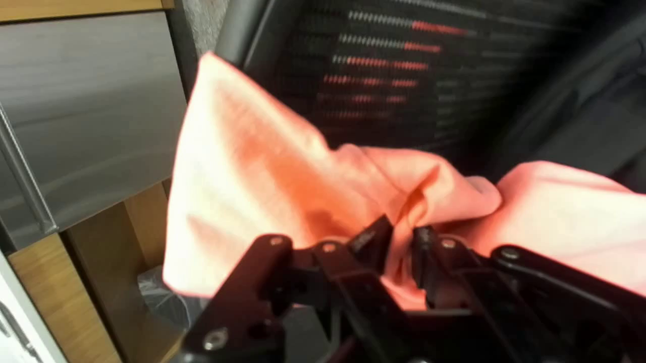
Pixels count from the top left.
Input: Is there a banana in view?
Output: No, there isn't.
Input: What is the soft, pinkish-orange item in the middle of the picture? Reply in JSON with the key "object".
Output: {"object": "cloth"}
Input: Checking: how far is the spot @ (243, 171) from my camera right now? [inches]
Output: 6.6
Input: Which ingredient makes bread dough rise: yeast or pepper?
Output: Yeast
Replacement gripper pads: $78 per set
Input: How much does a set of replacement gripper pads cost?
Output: $78 per set
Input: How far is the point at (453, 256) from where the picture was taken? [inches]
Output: 4.7
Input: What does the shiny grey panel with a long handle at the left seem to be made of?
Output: It seems to be made of brushed metal, such as stainless steel.
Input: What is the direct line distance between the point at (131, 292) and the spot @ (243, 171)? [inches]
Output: 79.7
